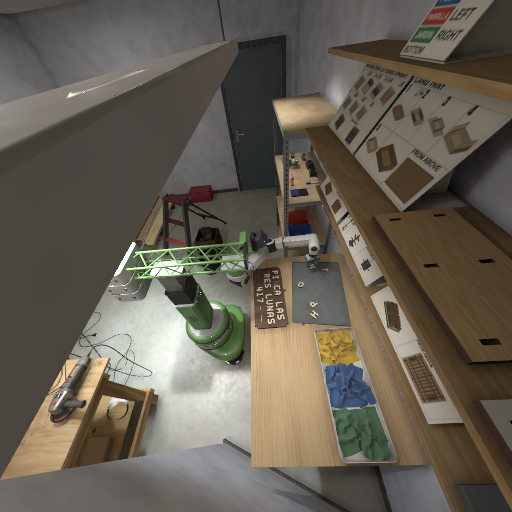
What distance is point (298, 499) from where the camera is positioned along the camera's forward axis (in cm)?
105.7

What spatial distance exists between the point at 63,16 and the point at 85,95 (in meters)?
4.261

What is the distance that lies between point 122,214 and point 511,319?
0.609 metres

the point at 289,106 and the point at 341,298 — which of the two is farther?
the point at 289,106

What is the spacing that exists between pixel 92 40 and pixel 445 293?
4316 millimetres

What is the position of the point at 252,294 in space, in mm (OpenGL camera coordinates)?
(-27, -300, -1554)

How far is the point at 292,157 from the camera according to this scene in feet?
7.377

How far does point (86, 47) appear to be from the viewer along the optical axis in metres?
2.586

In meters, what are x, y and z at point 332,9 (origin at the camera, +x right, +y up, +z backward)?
(0.573, 1.847, -1.494)

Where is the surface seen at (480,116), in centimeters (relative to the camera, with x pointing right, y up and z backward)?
(54.9, 34.1, -48.7)

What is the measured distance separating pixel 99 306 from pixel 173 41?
3.553 meters

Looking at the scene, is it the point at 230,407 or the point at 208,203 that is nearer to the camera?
the point at 230,407

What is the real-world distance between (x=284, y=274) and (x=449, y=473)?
1231 millimetres

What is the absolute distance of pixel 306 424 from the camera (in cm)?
101.7

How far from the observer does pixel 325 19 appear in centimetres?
164.8

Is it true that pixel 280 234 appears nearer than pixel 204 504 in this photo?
No

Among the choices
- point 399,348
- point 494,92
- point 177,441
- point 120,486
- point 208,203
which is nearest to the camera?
point 494,92

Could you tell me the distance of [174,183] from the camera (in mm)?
4003

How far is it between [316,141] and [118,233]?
1.213 m

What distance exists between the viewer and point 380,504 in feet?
4.321

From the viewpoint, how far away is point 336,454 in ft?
3.069

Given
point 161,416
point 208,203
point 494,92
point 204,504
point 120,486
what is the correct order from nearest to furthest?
point 494,92 < point 120,486 < point 204,504 < point 161,416 < point 208,203

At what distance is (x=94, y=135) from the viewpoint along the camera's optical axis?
2.48 inches
